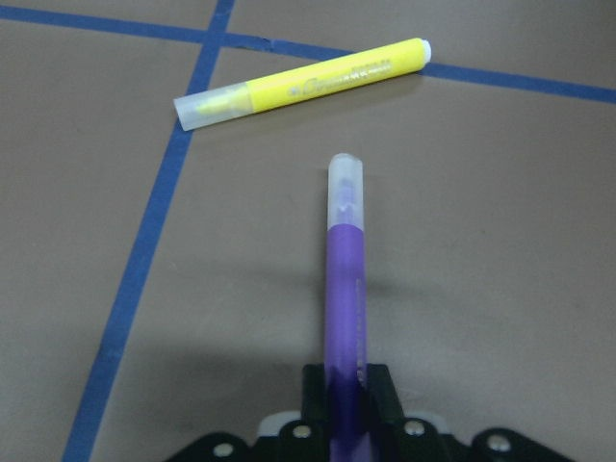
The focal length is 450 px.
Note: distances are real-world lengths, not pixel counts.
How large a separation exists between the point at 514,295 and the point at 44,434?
7.75 inches

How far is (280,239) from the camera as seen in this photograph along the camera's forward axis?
0.202 metres

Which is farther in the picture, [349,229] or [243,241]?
[243,241]

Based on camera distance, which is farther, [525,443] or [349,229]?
[349,229]

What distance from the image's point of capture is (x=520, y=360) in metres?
0.184

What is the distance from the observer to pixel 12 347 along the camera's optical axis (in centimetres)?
17.7

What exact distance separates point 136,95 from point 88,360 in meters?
0.134

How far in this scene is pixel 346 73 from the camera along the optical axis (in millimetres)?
226

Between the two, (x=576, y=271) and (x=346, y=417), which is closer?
(x=346, y=417)

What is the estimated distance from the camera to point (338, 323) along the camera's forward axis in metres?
0.160

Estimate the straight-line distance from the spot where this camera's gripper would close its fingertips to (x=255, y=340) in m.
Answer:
0.044

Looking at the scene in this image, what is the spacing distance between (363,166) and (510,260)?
3.19 inches

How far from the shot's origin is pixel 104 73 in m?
0.237

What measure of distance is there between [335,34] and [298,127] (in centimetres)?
7.0

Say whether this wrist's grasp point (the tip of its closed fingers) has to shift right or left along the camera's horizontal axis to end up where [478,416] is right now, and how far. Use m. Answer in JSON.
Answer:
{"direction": "right", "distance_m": 0.054}

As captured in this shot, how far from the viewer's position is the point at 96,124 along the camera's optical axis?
22.3cm

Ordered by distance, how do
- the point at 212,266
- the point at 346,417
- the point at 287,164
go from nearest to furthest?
the point at 346,417 < the point at 212,266 < the point at 287,164

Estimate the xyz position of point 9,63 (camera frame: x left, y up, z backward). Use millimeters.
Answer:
(163, 90, -237)

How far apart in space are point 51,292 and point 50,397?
43 mm

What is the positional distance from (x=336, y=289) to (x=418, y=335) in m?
0.045

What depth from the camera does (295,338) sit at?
0.604 feet

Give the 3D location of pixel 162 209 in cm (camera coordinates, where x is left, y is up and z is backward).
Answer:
(6.9, 1.0, -20.5)

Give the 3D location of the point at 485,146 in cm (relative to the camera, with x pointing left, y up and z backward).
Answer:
(-8.9, 4.3, -22.8)

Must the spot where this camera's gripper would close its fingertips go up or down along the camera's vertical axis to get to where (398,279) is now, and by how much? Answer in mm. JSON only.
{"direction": "up", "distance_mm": 37}

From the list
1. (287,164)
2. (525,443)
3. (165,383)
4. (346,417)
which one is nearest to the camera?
(525,443)

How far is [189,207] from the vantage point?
0.677 ft

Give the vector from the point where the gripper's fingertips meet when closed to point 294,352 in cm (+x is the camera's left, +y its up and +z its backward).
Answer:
(1.9, 0.8, -2.1)
